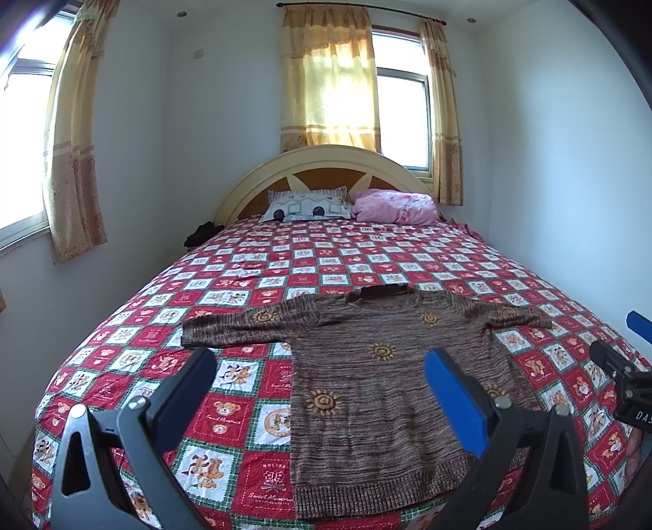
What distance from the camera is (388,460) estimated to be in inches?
9.46

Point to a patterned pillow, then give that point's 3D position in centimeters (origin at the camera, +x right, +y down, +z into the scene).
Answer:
[306, 205], at (-8.4, -49.0, 165.3)

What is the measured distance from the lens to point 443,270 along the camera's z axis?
0.817 meters

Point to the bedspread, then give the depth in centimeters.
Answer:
[252,391], 36.4 centimeters

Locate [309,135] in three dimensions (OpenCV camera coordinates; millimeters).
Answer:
(-69, -1127, 1746)

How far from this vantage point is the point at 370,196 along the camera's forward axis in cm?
167.1

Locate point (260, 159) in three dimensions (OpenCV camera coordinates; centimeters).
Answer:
(-47.7, -96.7, 183.7)

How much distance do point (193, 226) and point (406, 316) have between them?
6.661 ft

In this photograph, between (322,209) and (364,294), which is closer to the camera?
(364,294)

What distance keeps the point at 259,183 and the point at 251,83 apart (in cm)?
93.4

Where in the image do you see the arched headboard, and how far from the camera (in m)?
(326,156), 1.777 m

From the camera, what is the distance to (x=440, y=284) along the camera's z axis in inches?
27.42

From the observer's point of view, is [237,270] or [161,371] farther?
[237,270]

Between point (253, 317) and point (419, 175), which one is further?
point (419, 175)

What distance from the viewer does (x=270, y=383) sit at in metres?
0.384

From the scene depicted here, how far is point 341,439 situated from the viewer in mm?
276

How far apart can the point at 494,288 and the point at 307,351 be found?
2.120 feet

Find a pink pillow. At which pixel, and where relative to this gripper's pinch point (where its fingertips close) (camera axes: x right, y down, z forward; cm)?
(393,205), offset (49.3, -51.0, 142.0)

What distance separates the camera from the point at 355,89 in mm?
1593

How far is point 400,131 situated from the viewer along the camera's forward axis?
1797mm

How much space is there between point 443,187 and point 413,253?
1.236 meters

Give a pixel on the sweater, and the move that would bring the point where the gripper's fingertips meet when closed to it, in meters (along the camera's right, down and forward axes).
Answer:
(378,387), offset (0.096, 0.140, 0.230)
